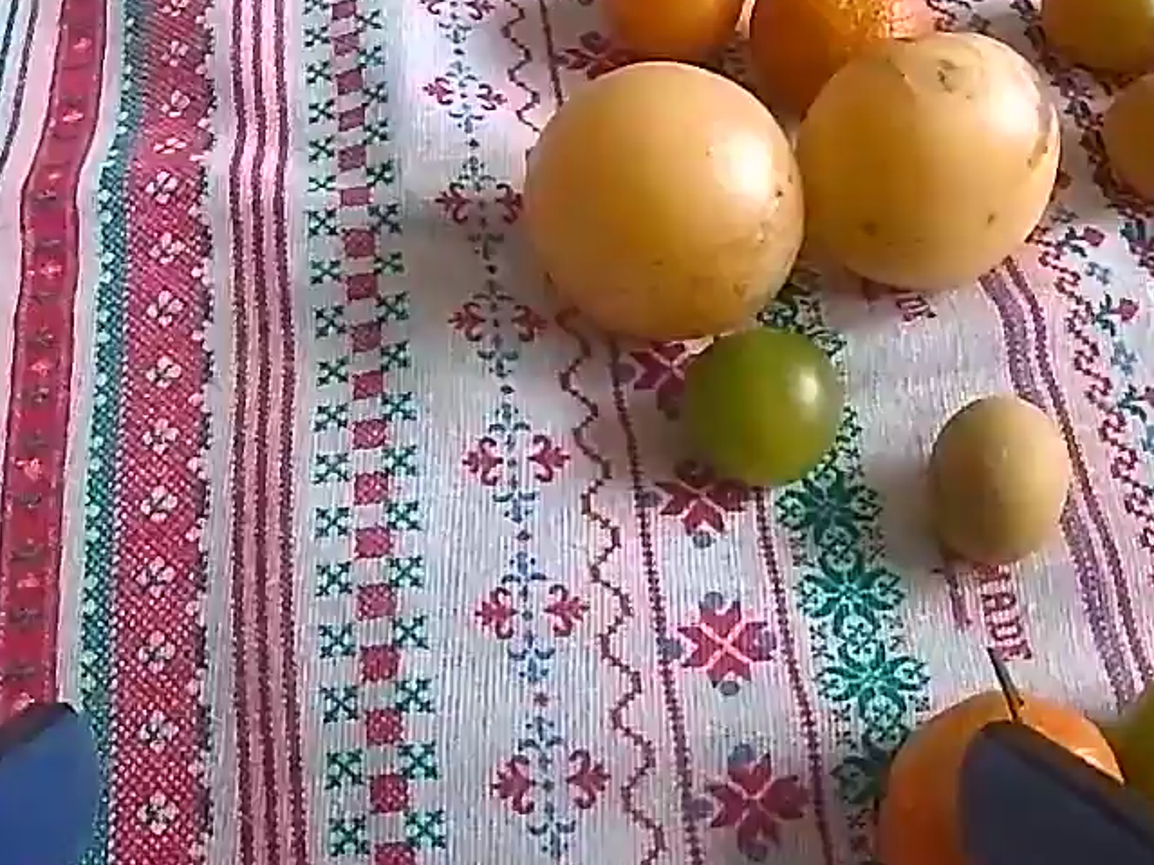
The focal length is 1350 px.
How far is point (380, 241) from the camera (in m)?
0.27
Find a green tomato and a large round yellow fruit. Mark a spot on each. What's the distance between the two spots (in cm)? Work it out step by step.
Green tomato: at (764, 389), depth ≈ 23.0 cm
Large round yellow fruit: at (663, 185), depth ≈ 22.8 cm
Gap across the image ≈ 3.9 cm
Depth gap = 23.0 - 22.8 = 0.2 cm
Distance = sqrt(gap across the image^2 + depth gap^2) = sqrt(3.9^2 + 0.2^2) = 3.9 cm
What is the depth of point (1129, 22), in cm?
26.8
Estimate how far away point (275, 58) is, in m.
0.30
